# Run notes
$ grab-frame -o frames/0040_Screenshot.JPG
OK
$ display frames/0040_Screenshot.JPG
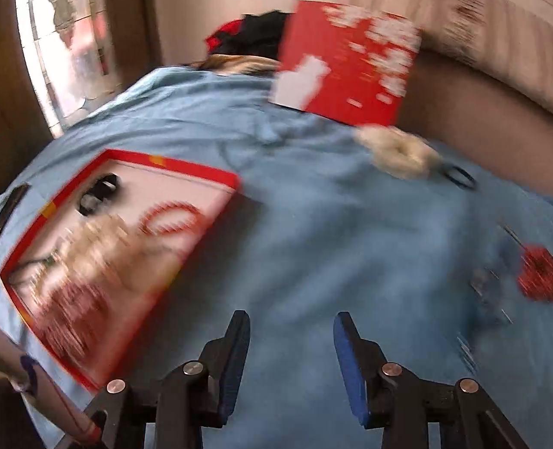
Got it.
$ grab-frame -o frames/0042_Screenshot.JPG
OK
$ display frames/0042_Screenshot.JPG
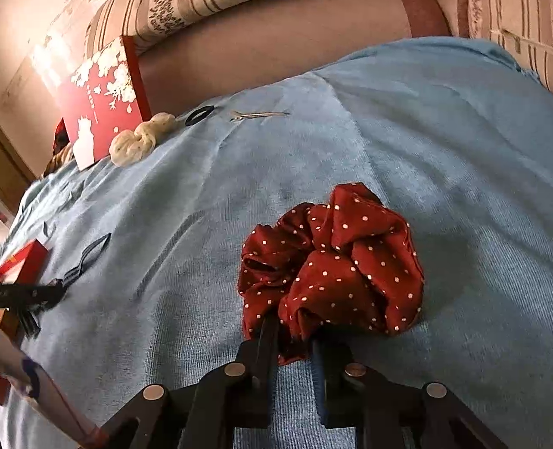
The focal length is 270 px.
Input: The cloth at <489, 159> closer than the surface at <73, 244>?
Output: Yep.
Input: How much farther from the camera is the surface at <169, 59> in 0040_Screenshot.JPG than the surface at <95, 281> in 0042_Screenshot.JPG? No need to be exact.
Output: 77 centimetres.
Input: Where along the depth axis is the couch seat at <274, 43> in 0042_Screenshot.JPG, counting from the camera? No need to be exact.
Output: 42 centimetres.
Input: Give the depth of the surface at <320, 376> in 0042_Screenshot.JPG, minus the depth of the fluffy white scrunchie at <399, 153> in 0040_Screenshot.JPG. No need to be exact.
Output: -27 centimetres.
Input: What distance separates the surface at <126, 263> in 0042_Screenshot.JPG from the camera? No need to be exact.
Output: 20 centimetres.
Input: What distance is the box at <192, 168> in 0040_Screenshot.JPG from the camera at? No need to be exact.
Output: 31 centimetres.
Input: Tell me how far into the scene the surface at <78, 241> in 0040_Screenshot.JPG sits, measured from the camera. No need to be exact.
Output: 21 centimetres.
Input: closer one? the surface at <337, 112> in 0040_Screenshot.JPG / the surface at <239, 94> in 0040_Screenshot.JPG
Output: The surface at <337, 112> in 0040_Screenshot.JPG.
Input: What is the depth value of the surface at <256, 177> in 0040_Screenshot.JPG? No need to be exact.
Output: 33 centimetres.
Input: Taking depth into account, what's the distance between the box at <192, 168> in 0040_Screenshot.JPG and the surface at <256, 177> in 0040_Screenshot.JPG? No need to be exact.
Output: 8 centimetres.
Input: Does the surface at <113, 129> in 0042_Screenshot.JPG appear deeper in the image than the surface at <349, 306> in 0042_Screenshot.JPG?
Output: Yep.
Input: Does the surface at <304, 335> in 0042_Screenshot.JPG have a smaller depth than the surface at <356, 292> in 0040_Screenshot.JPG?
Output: Yep.
